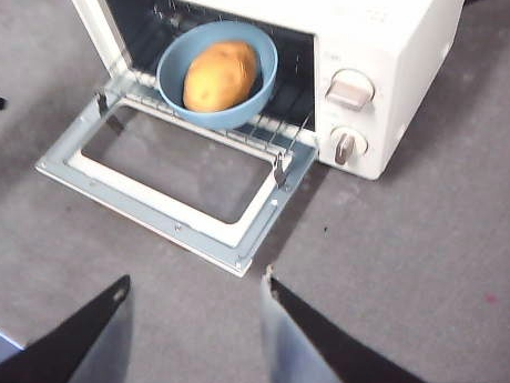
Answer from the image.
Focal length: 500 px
Measure the sideways offset of the blue bowl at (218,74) from the jaws. Answer: Right by 21 mm.
What's the z-distance of the blue bowl from the camera? Answer: 476 mm.
